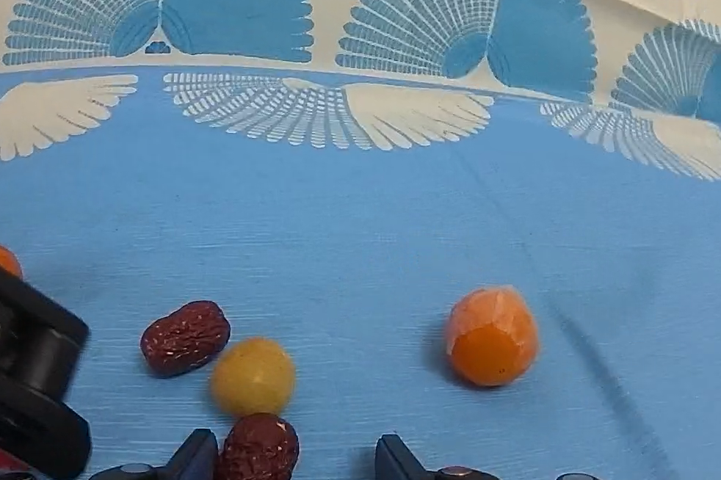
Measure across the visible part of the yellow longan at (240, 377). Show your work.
Actual size: about 2.7 cm
Endpoints: (209, 379), (296, 374)
Size in the image = sqrt((296 - 209)^2 + (379 - 374)^2) = 87 px
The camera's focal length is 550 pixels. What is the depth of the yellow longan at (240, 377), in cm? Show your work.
Distance from the camera = focal length * actual size / size in the image = 550 * 2.7 / 87 = 17.1 cm
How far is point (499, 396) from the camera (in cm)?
18.7
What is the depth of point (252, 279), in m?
0.24
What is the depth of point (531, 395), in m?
0.19
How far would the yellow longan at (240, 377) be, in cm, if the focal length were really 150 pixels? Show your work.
Distance from the camera = focal length * actual size / size in the image = 150 * 2.7 / 87 = 4.7 cm
